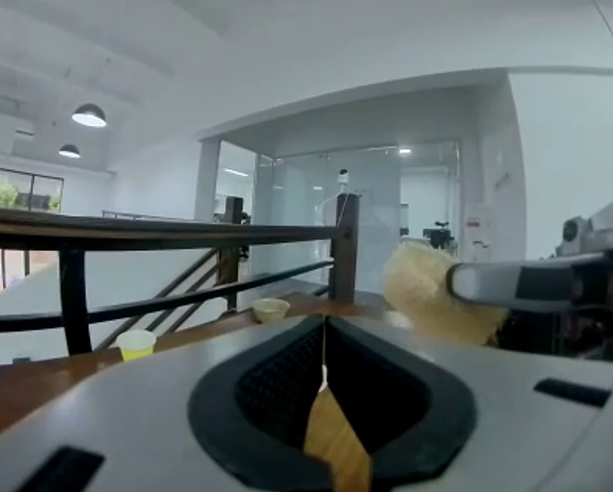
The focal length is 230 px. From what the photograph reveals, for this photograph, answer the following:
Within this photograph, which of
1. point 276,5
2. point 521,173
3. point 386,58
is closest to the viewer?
point 521,173

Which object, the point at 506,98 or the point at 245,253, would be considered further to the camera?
the point at 245,253

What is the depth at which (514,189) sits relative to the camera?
4.391ft

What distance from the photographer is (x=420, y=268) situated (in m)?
0.153

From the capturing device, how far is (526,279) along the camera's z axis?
0.343 ft

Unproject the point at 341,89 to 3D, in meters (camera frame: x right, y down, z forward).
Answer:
(0.288, -1.307, 1.676)

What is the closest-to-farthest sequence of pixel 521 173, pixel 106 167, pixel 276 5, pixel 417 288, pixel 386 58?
pixel 417 288
pixel 521 173
pixel 386 58
pixel 276 5
pixel 106 167

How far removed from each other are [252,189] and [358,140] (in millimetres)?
2184

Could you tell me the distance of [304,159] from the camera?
13.781ft

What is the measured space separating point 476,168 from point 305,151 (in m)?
2.862

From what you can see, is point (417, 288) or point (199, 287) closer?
point (417, 288)

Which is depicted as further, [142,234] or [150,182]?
[150,182]

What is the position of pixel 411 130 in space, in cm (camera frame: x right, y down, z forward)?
(154.5, -165.9, 294.9)

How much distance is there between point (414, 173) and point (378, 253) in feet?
4.508

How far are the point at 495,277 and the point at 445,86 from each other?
1989 millimetres

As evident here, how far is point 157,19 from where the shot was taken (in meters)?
1.930

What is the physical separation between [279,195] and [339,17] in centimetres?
329.8

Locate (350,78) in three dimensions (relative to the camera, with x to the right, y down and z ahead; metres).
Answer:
(0.364, -1.384, 1.617)

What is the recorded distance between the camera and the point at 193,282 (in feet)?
7.652

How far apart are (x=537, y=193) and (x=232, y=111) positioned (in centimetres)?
300.2

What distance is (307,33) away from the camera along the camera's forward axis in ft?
5.864

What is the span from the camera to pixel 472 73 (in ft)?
3.770

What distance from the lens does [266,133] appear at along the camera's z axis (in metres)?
3.702
